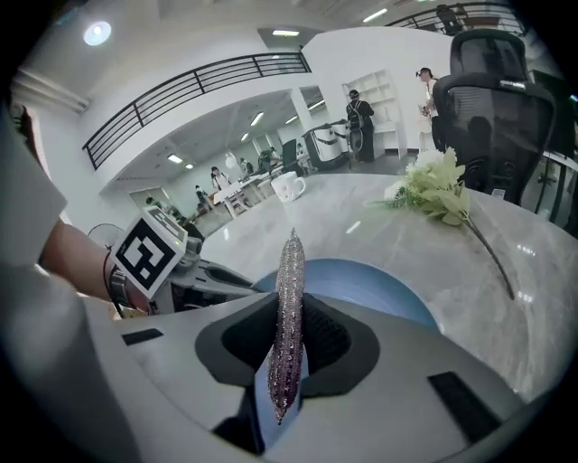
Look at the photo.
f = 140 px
[request] Checking: how far is the point at (367, 141) from my camera right now? No need to be exact.
[reply] I'd estimate 9 ft.
[request] how much further back is the point at (332, 126) compared to the point at (381, 113)
No need to be exact.
[reply] By about 2 ft.
[request] Which of the point at (255, 254) and the point at (244, 118) is at the greater distance from the camera?
[reply] The point at (244, 118), by depth.
[request] Need depth of the point at (225, 147) from the camera. No need to be exact.
[reply] About 13 ft.
[request] Please compute the straight-line distance between the point at (367, 141) and the point at (325, 196). No need to be exact.
[reply] It's about 11 ft.
